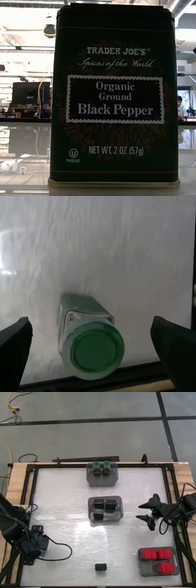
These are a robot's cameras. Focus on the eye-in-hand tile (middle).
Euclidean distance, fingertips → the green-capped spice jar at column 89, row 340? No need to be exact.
Distance is 3 centimetres.
